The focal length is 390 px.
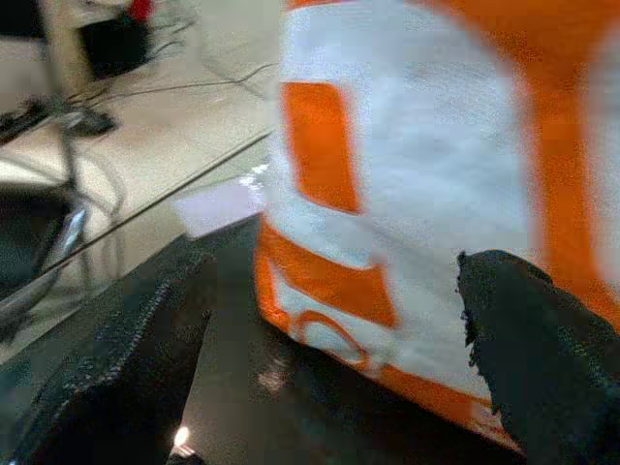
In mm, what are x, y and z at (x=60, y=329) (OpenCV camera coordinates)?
(-173, 69, 271)

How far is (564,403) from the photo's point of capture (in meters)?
0.06

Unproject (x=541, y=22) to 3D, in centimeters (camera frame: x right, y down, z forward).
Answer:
(6.7, -6.0, 11.3)

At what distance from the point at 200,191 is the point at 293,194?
187 millimetres

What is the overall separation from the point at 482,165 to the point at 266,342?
7.64 inches

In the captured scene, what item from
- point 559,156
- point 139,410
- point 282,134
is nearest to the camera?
point 139,410

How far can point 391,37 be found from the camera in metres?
0.14

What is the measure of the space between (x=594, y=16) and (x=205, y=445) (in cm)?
26.1

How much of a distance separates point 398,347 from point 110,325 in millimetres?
178

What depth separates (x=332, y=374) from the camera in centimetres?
26.4

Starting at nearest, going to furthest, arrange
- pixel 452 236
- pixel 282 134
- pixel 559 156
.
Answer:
1. pixel 559 156
2. pixel 452 236
3. pixel 282 134

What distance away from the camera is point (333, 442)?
9.30 inches

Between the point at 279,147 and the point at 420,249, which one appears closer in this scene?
the point at 420,249

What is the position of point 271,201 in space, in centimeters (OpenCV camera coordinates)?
(-2.3, -1.7, 23.6)

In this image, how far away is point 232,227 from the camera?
0.35 meters

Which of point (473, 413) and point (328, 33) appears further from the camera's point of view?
point (473, 413)

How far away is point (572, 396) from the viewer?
0.06 m

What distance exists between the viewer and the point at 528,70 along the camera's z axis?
4.74 inches

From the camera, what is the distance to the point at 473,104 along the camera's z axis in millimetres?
134

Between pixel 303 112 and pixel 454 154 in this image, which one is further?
pixel 303 112

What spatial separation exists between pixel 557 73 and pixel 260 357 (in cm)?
23.0

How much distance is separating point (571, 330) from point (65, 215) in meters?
0.64

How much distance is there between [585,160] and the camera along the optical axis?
4.81 inches
